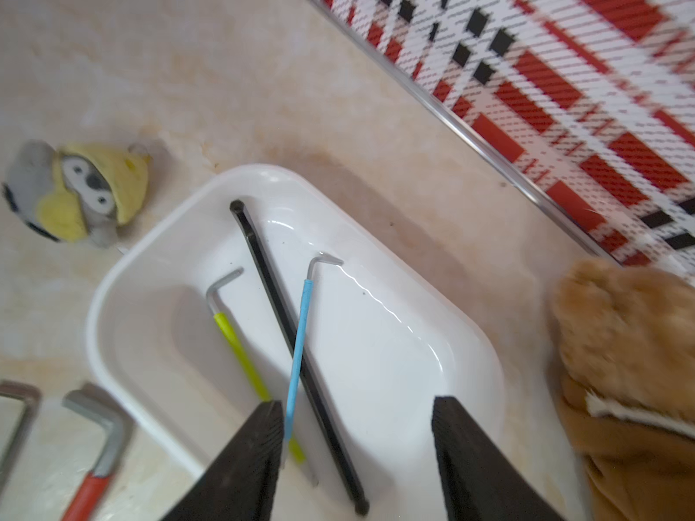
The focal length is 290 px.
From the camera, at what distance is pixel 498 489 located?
0.062m

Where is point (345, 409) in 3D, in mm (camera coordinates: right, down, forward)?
(-1, 111, 235)

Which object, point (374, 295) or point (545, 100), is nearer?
point (374, 295)

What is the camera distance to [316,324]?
0.250 meters

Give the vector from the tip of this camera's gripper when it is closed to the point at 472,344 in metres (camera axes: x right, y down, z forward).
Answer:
(0.090, 0.008, 0.118)

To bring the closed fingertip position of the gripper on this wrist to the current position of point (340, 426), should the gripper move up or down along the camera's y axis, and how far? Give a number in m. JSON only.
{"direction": "down", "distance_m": 0.072}

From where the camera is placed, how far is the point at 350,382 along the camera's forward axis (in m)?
0.241

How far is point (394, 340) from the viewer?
253mm

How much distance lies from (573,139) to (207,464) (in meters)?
0.399

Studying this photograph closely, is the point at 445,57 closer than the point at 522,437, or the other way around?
the point at 522,437

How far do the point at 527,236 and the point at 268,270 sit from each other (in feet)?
0.879

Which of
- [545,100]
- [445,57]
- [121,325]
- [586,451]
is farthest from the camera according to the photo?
[445,57]

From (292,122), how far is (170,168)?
12.4cm

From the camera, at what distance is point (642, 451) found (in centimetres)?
18.1

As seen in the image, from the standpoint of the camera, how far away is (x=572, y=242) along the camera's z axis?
1.048 feet

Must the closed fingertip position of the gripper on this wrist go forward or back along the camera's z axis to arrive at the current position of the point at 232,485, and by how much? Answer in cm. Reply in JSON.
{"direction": "back", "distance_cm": 2.9}

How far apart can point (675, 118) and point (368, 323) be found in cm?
29.2

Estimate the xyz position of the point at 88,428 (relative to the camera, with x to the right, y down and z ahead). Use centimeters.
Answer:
(-18.2, 11.0, 21.0)

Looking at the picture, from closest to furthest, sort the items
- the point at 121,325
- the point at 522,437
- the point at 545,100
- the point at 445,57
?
the point at 121,325 < the point at 522,437 < the point at 545,100 < the point at 445,57

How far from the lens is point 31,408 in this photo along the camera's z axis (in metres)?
0.209

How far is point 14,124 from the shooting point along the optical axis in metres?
0.266

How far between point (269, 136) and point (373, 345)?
21.7cm

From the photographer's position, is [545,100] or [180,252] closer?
[180,252]

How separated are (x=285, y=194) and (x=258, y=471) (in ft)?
0.615

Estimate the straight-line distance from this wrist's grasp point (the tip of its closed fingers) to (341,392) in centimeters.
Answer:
15.1

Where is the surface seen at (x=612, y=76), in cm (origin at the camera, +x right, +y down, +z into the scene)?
(22.2, -14.4, 23.8)

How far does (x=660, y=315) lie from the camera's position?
18.7 centimetres
